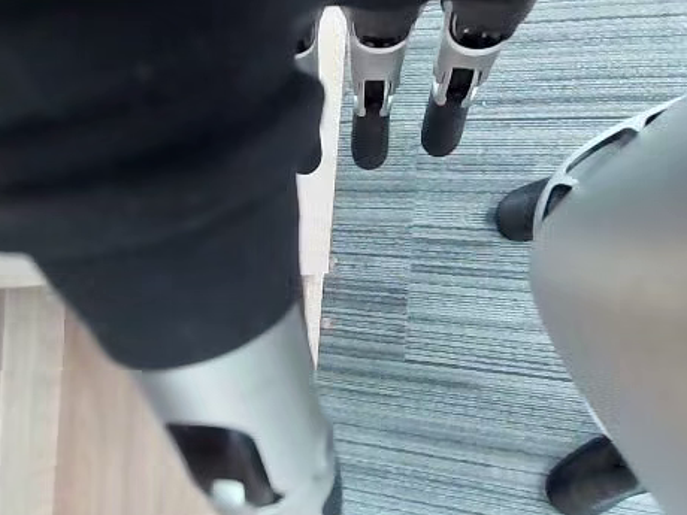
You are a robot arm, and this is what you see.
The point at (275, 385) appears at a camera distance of 2.5 inches.
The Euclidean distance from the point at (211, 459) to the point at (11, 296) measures 6.7 inches.
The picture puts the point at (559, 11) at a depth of 22.7 inches.
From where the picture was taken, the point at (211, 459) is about 2.4 inches away.
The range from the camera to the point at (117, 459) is 23.6 inches.
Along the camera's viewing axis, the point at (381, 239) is 24.2 inches out.
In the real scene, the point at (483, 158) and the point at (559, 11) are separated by 7.8 inches, point to point.
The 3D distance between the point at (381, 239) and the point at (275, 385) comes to 21.9 inches.
